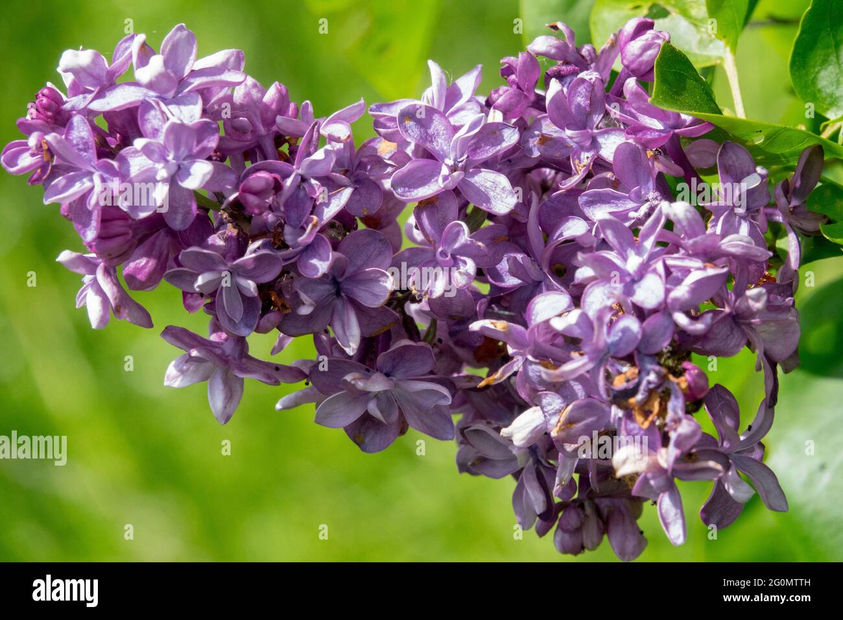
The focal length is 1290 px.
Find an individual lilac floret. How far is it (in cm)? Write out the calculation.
Position in the image: (171, 72)
Endpoints: (87, 104), (242, 54)
Apparent size = √((242 − 87)² + (104 − 54)²) = 163 px
Actual size ≈ 2.2 cm
Distance = focal length × actual size ÷ apparent size = 1290 × 2.2 ÷ 163 = 17.4 cm
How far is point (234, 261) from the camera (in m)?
0.17
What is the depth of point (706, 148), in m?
0.18
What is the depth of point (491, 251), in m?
0.18
